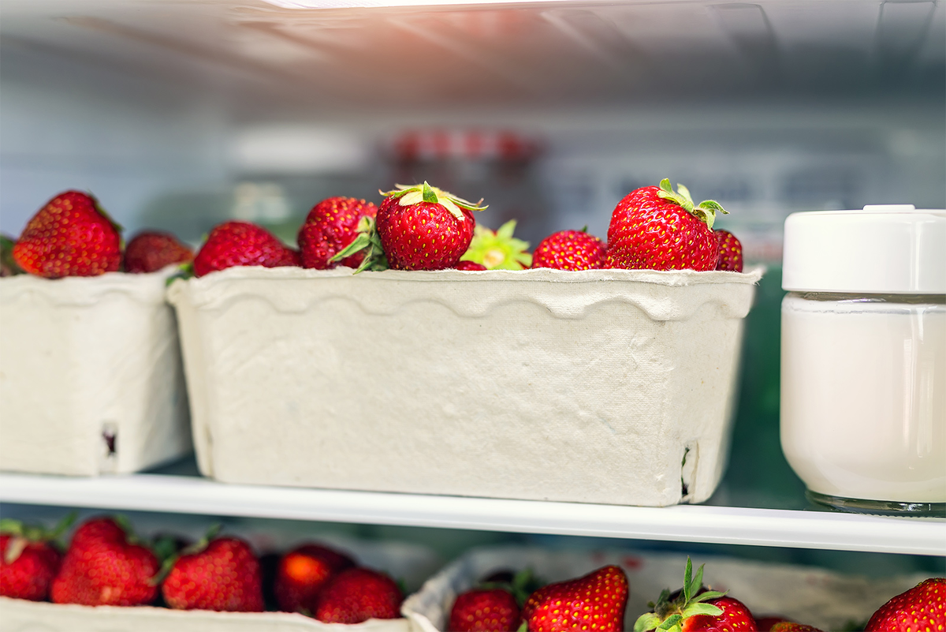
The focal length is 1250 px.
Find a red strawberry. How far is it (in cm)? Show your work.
Location: (662, 231)
Edges: (607, 229), (713, 232)
Apparent size = √((713 - 607)² + (232 - 229)²) = 106 px
Real size ≈ 3.2 cm
Depth = focal length × real size / apparent size = 1250 × 3.2 / 106 = 37.7 cm
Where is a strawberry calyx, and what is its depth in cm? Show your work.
Location: (432, 198)
Edges: (378, 190), (487, 207)
Apparent size = √((487 - 378)² + (207 - 190)²) = 110 px
Real size ≈ 3.5 cm
Depth = focal length × real size / apparent size = 1250 × 3.5 / 110 = 39.8 cm
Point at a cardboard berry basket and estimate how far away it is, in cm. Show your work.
Location: (467, 381)
Edges: (188, 372), (736, 381)
Apparent size = √((736 - 188)² + (381 - 372)²) = 548 px
Real size ≈ 17.6 cm
Depth = focal length × real size / apparent size = 1250 × 17.6 / 548 = 40.1 cm
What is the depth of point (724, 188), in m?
0.53
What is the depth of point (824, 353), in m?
0.39
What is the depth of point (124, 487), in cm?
43.0
